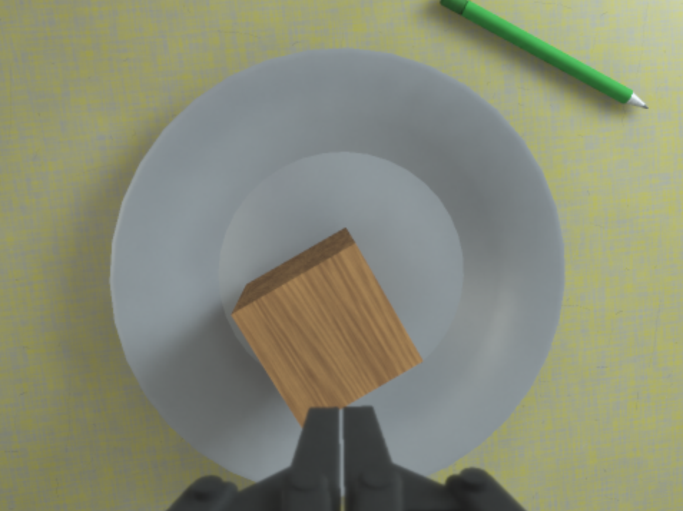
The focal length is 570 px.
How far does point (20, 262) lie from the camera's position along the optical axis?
0.29m

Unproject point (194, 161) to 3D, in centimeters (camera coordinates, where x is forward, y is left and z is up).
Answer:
(27.2, 7.1, 4.6)

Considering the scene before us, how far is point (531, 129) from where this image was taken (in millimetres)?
295

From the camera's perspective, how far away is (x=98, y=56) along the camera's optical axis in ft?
0.91

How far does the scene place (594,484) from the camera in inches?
13.02

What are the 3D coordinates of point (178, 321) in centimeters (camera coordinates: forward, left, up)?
(28.8, 8.2, -3.3)

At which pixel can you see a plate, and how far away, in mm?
(308, 182), 289 mm

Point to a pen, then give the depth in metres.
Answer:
[539, 47], 0.280 metres

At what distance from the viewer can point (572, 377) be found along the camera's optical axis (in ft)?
1.05

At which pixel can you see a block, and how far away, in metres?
(324, 327), 0.240 metres

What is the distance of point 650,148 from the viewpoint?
30.0cm

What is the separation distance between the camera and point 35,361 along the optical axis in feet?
0.98

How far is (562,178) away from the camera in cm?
30.0
